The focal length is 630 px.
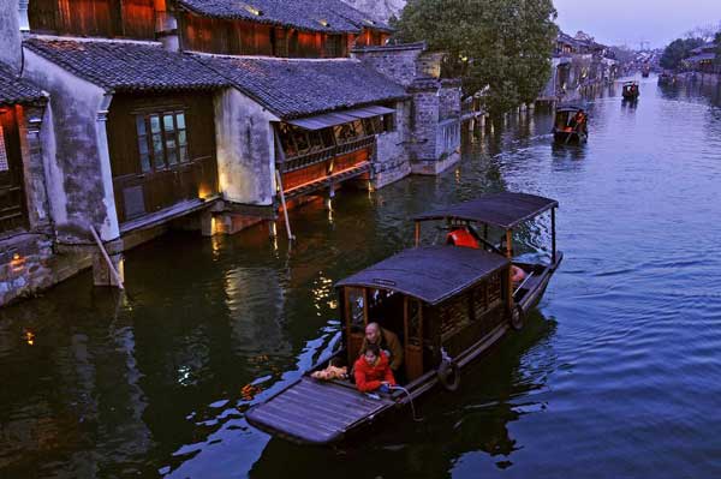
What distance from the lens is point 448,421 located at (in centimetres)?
1109

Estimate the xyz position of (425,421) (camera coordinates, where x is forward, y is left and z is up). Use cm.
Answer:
(1099, -114, -318)

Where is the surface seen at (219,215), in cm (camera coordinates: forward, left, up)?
(2247, 503, 86)

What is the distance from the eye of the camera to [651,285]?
17688 millimetres

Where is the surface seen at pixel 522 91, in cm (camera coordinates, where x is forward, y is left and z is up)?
(4647, -1191, 1089)

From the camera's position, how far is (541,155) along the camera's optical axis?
4081cm

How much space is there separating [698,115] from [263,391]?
62.1 m

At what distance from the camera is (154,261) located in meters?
19.8

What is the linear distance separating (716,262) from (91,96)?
18429mm

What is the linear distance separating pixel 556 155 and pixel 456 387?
32008 millimetres

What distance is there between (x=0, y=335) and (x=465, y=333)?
34.4ft

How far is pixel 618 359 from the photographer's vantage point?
1352 cm

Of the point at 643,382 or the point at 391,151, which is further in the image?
the point at 391,151

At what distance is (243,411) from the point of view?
11.4 m

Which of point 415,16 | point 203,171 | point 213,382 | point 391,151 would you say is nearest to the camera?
point 213,382

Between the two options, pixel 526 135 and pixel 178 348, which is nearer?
pixel 178 348

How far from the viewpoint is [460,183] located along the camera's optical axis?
107 feet

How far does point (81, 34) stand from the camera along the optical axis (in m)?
17.1

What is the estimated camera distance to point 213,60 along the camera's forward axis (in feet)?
71.6

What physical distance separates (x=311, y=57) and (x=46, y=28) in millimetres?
14761

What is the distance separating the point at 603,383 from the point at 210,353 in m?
8.20

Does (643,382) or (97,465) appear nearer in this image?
(97,465)

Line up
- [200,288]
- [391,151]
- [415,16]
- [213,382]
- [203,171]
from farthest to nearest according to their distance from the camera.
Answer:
1. [415,16]
2. [391,151]
3. [203,171]
4. [200,288]
5. [213,382]
